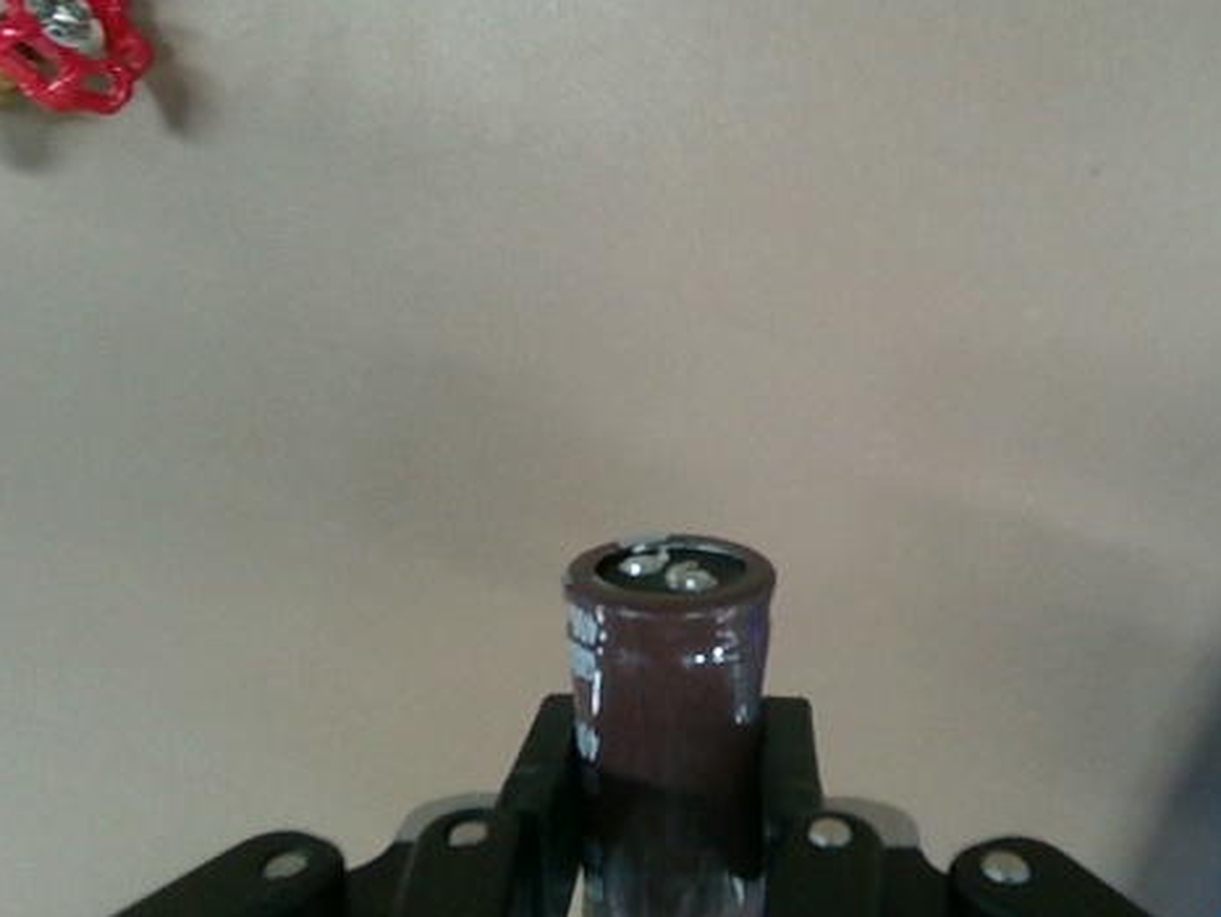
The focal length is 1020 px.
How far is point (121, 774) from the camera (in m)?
0.36
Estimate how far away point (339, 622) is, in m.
0.33
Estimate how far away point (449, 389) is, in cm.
30.6
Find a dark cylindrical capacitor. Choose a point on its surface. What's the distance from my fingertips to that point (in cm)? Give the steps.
Where the fingertips would meet: pixel (672, 790), depth ≈ 16.4 cm
Dark cylindrical capacitor: pixel (666, 611), depth ≈ 13.1 cm
Forward = object depth - fingertip depth = 13.1 - 16.4 = -3.3 cm
Right of the fingertips ≈ 0.1 cm
Down from the fingertips ≈ -3.6 cm
Straight-line distance = √(forward² + right² + down²) = √((-3.3)² + 0.1² + (-3.6)²) = 4.9 cm
